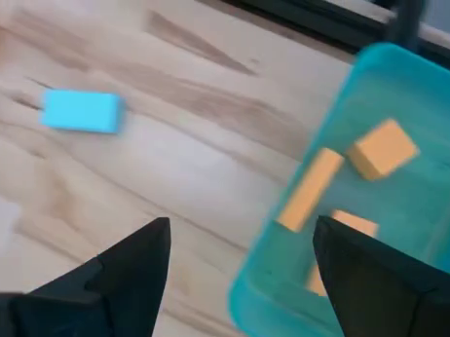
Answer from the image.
The light blue block seen at (x=81, y=110) less wide than 7 centimeters?
Yes.
How much distance separates the camera from the light blue block seen at (x=81, y=110)?
~25.2 centimeters.
Actual length of the light blue block seen at (x=81, y=110), please.
~6.6 centimeters.
